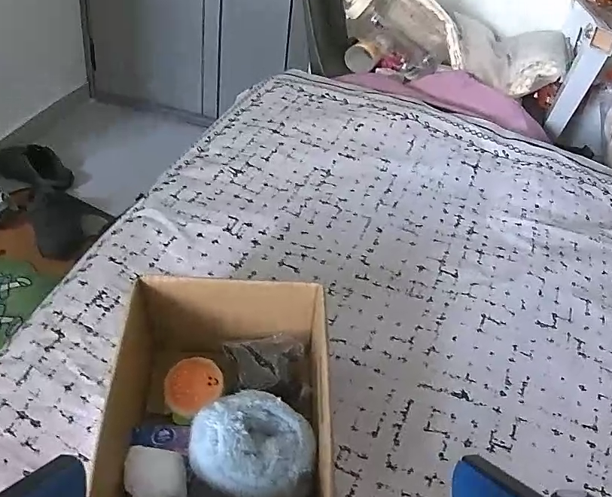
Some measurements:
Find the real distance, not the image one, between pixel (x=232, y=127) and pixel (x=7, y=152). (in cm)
95.6 cm
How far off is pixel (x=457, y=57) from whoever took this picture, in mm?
996 mm
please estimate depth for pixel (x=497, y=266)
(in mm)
613 mm
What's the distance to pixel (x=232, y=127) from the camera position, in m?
0.783 m
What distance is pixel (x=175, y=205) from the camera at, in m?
0.643 m
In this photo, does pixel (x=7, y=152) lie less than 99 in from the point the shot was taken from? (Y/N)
Y
